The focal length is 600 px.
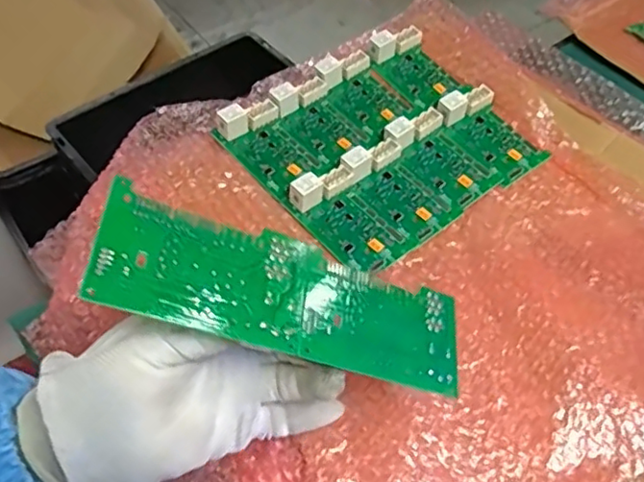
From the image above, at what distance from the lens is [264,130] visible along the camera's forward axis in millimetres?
530

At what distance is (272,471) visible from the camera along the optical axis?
1.184 feet

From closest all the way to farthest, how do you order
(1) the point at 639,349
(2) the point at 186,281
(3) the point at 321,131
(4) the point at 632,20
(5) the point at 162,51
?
1. (2) the point at 186,281
2. (1) the point at 639,349
3. (3) the point at 321,131
4. (4) the point at 632,20
5. (5) the point at 162,51

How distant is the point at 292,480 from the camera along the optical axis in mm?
355

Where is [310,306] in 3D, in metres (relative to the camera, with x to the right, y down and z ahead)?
(-0.005, 0.032, 0.292)

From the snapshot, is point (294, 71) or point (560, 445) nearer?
point (560, 445)

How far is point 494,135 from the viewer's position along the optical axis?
0.541 metres

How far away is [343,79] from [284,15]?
1.717m

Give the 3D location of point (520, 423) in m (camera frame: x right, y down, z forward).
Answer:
(0.126, 0.117, 0.381)

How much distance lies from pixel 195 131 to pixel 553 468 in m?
0.379

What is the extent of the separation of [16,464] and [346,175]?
1.016ft

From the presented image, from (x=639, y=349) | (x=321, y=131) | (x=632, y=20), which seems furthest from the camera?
(x=632, y=20)

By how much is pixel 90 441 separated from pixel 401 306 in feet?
0.552

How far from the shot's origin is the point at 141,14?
1.420m

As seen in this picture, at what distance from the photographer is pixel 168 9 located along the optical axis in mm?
2082

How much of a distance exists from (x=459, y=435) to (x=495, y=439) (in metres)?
0.024

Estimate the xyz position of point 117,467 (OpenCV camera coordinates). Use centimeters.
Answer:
(-9.8, 10.8, 28.6)

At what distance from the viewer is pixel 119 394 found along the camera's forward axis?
0.276m

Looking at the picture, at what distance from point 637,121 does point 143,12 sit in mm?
1184

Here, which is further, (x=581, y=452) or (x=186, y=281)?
(x=581, y=452)

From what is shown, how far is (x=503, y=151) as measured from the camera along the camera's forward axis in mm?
532

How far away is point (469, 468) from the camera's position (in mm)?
359

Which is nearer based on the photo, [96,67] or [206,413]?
[206,413]
